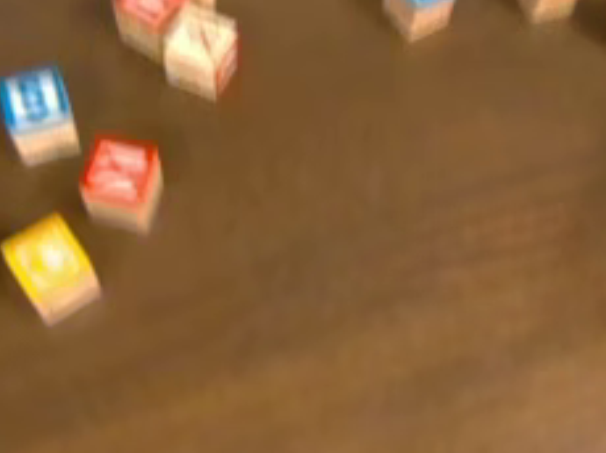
Should the camera pan right to bring the red-printed block near (122,169) to the centre of the shot?
=> no
If the red-printed block near (122,169) slid sideways at a constant speed, which way, left or right, would get it out of the photo sooner?
=> left
Which side of the image, left or right, is farther from the blue-printed cube near (35,106)?
=> right
